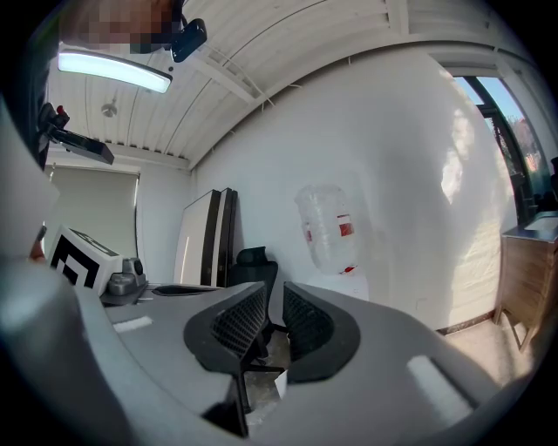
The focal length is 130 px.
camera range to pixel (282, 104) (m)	1.26
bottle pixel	(327, 226)
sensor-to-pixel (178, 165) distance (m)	2.08
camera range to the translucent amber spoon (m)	not in frame
